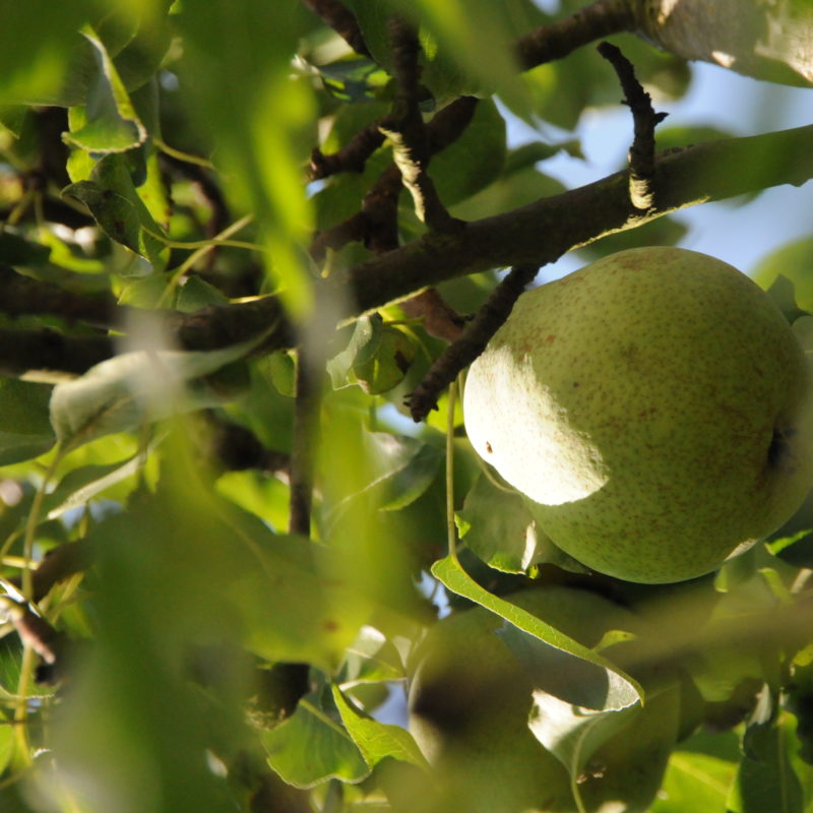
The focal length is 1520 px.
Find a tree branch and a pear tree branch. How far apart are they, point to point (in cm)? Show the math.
Tree branch: pixel (610, 208), depth ~ 33.5 cm
Pear tree branch: pixel (639, 127), depth ~ 31.2 cm
Difference in the image plane ~ 1.5 cm
Depth difference = 33.5 - 31.2 = 2.3 cm
Straight-line distance = sqrt(difference in the image plane**2 + depth difference**2) = sqrt(1.5**2 + 2.3**2) = 2.7 cm
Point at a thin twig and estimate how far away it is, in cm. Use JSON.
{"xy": [414, 132], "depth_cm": 31.9}
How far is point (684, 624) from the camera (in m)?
0.45
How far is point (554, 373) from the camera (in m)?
0.37
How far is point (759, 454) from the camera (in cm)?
37.5
